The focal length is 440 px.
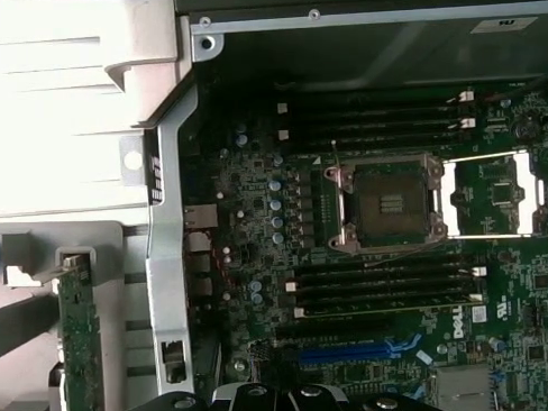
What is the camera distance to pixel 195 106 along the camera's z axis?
8.54 inches

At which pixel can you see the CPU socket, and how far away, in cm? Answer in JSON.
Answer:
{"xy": [385, 204], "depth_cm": 35.6}

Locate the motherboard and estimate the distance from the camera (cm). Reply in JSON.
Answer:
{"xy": [520, 306], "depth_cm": 36.5}

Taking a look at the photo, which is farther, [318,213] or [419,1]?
[318,213]

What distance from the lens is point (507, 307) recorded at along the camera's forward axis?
364mm

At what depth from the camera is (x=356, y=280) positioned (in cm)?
35.2

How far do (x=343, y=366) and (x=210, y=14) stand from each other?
27.6cm

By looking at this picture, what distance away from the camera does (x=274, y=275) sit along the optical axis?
35.0 centimetres

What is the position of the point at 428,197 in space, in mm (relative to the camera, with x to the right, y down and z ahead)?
(122, -6, 358)

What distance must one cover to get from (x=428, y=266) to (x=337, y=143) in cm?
12.2

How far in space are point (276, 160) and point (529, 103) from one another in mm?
210

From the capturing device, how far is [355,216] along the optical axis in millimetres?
354

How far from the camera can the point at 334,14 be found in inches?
8.19

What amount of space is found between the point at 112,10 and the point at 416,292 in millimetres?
289

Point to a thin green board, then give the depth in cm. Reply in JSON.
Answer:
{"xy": [80, 344], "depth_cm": 29.8}

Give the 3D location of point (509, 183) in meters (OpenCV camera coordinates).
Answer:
(0.189, -0.017, 0.367)

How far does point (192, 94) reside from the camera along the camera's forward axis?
0.711ft

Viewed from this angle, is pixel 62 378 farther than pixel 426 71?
No

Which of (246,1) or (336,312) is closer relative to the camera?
(246,1)

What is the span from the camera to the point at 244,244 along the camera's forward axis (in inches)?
13.69
